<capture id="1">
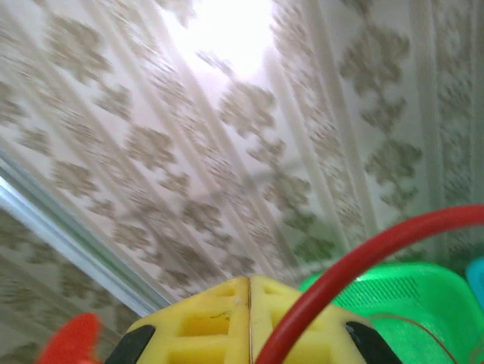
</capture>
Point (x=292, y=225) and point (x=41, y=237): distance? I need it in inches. 15.5 inches
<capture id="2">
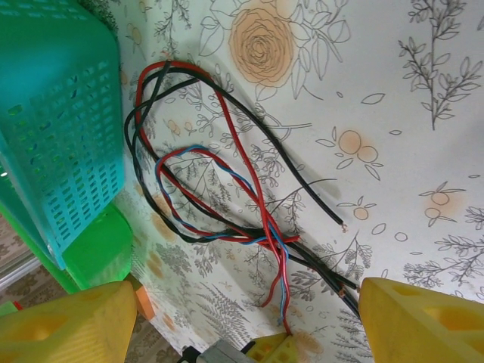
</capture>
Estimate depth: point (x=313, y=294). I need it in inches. 9.0 inches
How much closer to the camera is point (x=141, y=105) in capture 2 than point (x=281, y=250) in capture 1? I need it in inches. 10.6 inches
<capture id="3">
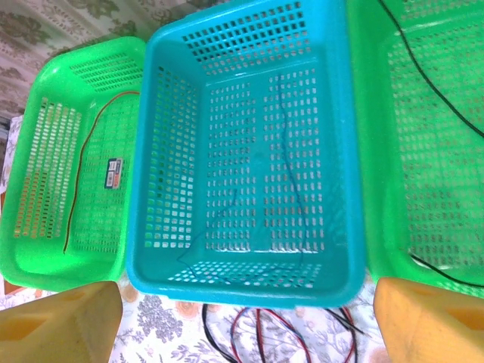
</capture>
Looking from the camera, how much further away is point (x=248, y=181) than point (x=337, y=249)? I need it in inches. 2.9 inches
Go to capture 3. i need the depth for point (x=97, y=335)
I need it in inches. 3.1 inches
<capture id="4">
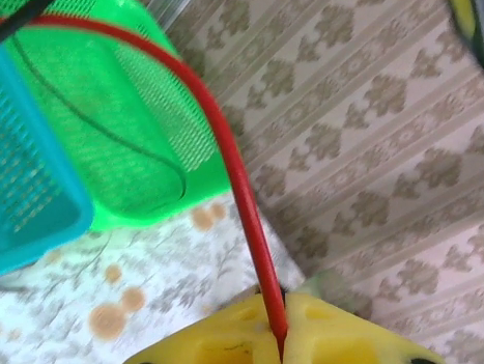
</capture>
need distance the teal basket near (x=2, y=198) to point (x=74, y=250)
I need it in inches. 3.7 inches
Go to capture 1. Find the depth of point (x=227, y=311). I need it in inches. 2.8 inches
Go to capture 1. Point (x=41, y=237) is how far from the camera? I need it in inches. 18.0 inches
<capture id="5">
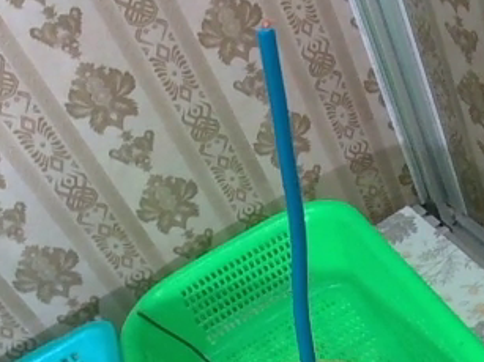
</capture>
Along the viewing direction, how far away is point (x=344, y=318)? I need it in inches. 25.0 inches
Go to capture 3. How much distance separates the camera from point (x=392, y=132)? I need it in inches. 14.0 inches
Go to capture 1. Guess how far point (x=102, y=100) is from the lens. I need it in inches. 13.7 inches
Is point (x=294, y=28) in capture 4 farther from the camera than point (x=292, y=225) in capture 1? Yes
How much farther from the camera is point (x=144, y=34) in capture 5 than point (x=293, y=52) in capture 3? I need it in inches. 6.4 inches
